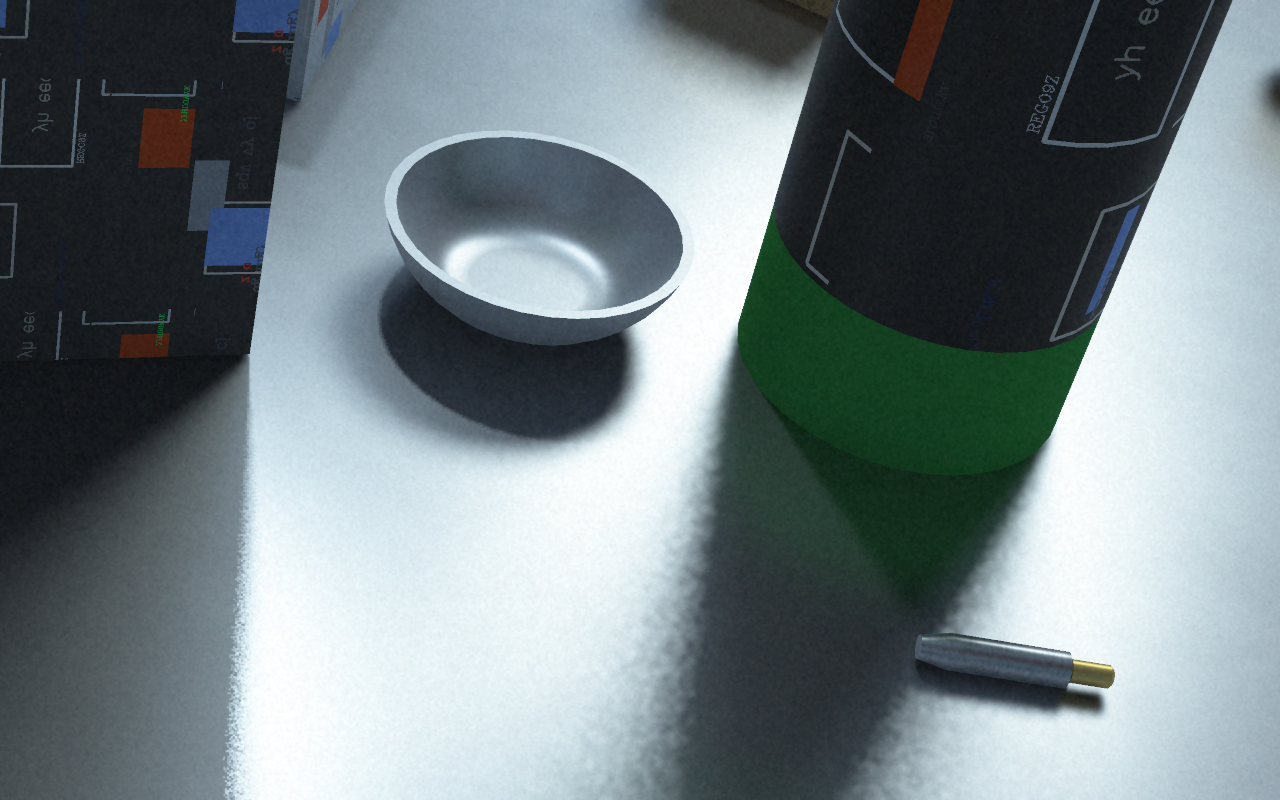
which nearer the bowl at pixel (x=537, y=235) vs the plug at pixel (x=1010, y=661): the plug
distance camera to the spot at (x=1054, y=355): 23 in
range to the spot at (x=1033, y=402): 24 in
